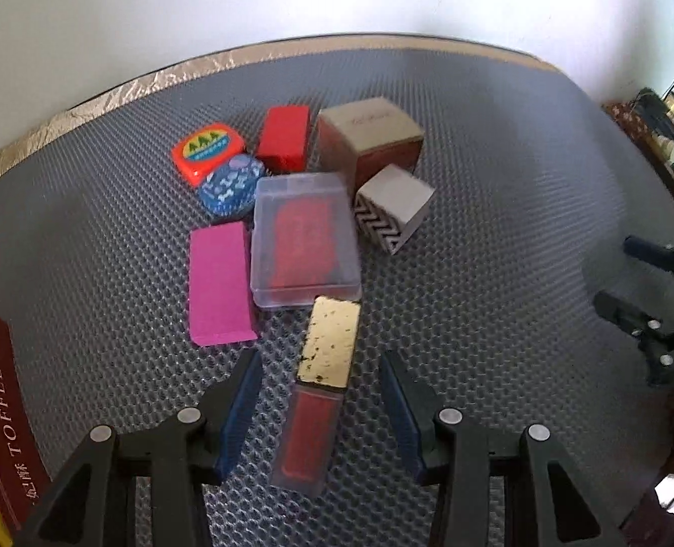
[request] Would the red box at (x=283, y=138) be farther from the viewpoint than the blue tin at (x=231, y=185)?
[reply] Yes
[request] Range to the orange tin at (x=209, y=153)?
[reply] About 19.0cm from the camera.
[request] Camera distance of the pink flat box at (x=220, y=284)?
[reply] It's 15.8cm away.
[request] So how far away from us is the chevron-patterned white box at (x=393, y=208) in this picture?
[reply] That's 17.0cm.
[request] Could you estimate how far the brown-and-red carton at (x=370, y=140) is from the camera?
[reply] 16.9cm from the camera.
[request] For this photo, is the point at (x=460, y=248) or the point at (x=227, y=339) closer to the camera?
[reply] The point at (x=227, y=339), it seems.
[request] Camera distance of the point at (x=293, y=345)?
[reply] Maybe 16.5cm.
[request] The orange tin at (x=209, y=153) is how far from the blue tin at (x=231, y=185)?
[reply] roughly 3.7cm
